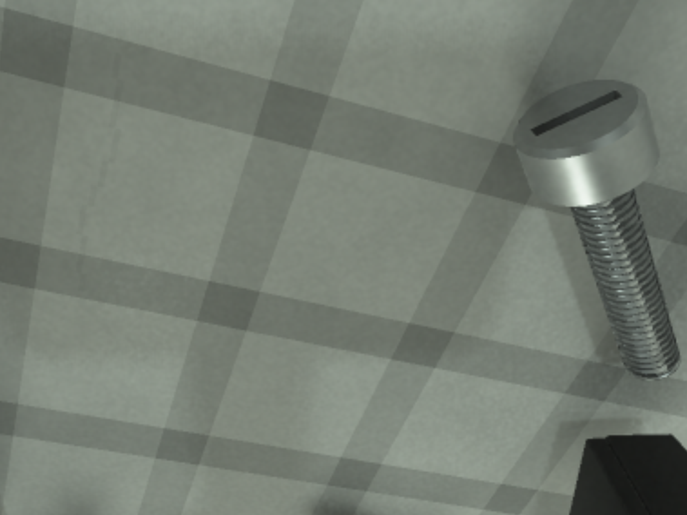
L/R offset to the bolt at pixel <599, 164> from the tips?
Right: 1.1 in
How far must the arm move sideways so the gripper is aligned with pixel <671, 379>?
Right: 1.9 in
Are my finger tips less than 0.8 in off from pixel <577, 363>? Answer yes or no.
No
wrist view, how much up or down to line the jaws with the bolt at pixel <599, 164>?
Up: 1.9 in
